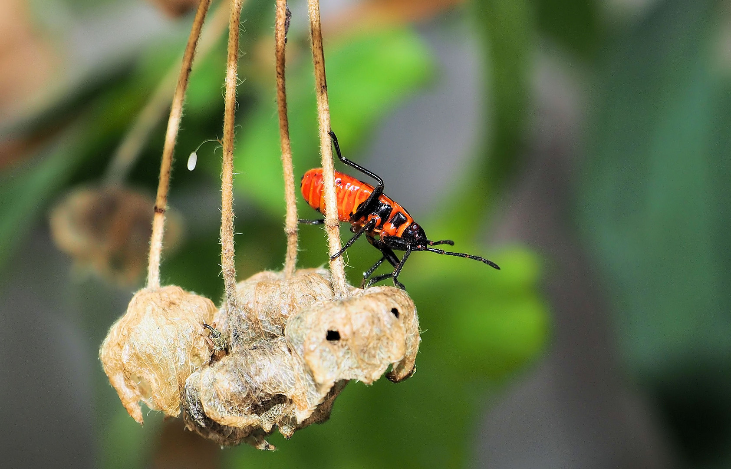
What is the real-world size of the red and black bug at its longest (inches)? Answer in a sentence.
It's about 0.6 inches long.
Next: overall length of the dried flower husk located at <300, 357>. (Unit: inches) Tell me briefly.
About 0.5 inches, I think.
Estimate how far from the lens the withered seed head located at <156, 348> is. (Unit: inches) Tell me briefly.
1.8 inches from the camera.
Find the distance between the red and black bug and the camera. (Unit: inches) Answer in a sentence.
That's 2.4 inches.
